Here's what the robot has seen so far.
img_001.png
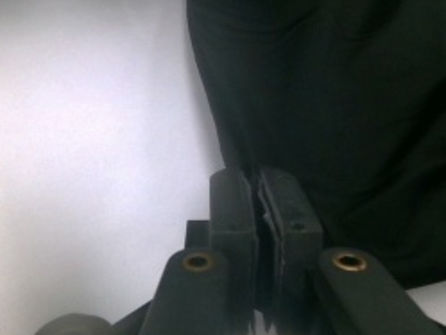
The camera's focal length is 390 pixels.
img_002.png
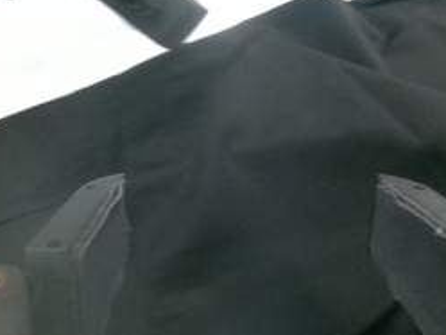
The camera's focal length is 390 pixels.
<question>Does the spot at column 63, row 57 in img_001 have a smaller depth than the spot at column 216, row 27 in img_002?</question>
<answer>yes</answer>
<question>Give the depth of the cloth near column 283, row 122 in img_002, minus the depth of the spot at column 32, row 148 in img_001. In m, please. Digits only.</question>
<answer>0.046</answer>
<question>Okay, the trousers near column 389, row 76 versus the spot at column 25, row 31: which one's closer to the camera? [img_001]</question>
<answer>trousers near column 389, row 76</answer>
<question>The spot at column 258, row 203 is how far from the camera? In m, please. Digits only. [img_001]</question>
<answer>0.090</answer>
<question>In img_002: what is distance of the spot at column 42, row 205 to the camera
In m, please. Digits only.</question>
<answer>0.160</answer>
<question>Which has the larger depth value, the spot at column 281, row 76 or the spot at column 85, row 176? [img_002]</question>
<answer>spot at column 281, row 76</answer>
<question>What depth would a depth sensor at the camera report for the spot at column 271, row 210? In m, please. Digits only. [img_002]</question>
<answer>0.158</answer>
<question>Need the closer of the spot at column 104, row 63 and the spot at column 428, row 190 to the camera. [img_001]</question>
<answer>spot at column 428, row 190</answer>
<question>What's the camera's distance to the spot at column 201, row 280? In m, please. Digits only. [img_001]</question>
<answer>0.063</answer>
